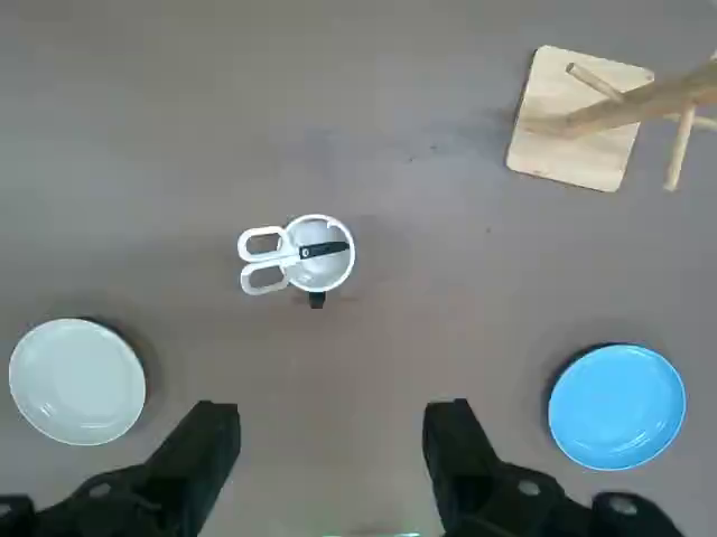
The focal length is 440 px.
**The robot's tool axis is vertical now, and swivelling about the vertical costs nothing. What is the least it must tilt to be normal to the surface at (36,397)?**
22°

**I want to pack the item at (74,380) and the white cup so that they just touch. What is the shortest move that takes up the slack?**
24.0 centimeters

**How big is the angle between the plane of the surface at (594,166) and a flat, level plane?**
1°

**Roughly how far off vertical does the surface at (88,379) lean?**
89°

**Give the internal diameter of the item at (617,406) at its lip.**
18.3 centimeters

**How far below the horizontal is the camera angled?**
80°

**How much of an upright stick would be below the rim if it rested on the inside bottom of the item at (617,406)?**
1.7 centimeters

